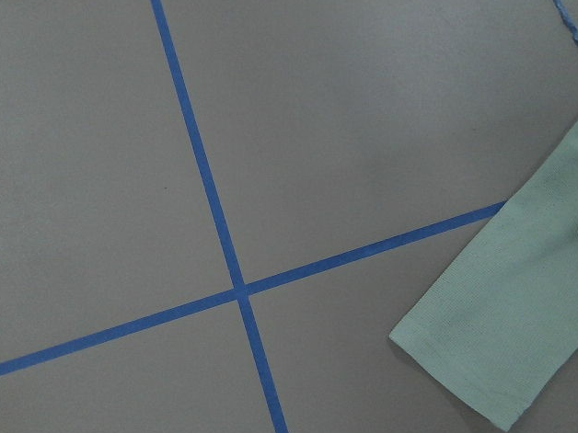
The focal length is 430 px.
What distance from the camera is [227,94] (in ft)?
1.375

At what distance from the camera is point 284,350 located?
14.26 inches

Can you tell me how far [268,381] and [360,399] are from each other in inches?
3.06

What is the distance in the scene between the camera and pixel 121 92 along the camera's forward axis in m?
0.419

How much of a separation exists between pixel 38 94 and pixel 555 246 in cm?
50.5

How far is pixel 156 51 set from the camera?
430mm

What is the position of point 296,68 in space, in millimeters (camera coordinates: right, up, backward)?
(8, 147, -427)

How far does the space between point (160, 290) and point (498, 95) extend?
0.371 m

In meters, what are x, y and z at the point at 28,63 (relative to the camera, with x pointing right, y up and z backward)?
(-0.260, 0.152, -0.426)

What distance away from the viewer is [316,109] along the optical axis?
41.6 centimetres

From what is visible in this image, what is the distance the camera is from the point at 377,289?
0.375 meters

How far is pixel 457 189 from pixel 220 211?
22.0cm

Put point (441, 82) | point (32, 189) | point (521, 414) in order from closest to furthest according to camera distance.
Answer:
1. point (521, 414)
2. point (32, 189)
3. point (441, 82)

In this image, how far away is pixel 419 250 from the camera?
384 mm

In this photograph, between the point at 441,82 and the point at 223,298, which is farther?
the point at 441,82

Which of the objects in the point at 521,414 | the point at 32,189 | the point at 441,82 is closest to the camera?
the point at 521,414

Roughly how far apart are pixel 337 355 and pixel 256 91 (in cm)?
25.8

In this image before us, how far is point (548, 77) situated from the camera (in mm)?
426

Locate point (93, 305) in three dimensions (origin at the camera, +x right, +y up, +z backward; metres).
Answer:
(-0.169, -0.077, -0.370)

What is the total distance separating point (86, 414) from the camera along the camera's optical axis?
0.349 metres

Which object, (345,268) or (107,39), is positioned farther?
(107,39)

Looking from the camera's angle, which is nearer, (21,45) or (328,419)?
(328,419)

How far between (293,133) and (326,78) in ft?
0.222
